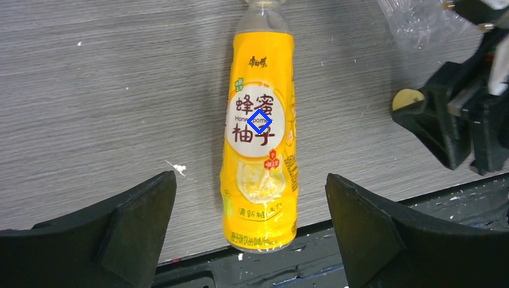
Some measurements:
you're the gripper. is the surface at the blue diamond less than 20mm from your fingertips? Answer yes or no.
no
